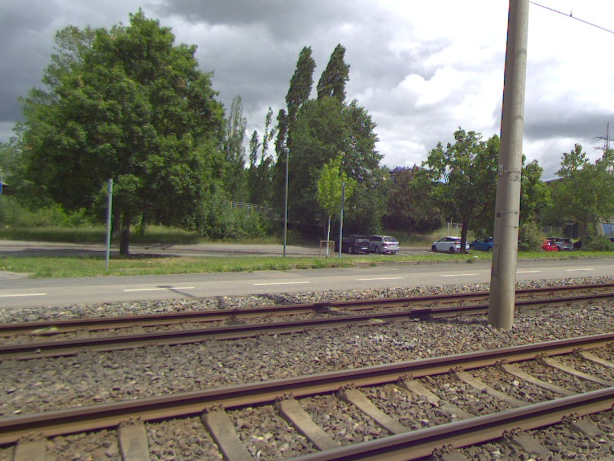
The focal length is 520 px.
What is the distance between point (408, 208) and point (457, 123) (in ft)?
67.7

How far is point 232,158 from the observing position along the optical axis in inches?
2627

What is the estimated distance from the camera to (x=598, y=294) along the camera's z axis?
9.57m

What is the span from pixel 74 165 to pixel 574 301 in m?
23.1

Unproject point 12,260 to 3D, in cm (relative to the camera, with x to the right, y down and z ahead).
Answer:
(-1039, 103, 2059)

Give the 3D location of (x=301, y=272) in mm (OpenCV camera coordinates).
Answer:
(-125, 1247, 16345)

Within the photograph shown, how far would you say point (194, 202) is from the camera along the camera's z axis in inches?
1015

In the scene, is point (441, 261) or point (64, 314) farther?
point (441, 261)

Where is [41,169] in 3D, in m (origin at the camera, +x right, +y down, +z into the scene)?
(-10.93, -2.47, 23.80)

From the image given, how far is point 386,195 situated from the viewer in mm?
53023

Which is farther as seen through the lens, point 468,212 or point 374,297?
point 468,212

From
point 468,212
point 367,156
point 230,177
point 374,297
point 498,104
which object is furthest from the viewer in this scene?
point 230,177

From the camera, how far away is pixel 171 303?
28.2ft

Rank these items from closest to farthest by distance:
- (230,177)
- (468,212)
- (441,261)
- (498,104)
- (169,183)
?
(498,104) → (441,261) → (169,183) → (468,212) → (230,177)

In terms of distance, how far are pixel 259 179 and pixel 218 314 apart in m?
63.8

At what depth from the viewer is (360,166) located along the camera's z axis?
4767 cm

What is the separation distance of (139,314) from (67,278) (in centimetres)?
794

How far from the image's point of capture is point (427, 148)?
3166 centimetres

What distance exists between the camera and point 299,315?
831 cm

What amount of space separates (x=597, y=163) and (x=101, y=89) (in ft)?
155

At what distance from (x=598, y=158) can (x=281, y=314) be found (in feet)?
177

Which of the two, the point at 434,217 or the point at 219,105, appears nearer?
the point at 219,105

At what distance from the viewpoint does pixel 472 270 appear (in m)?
16.3
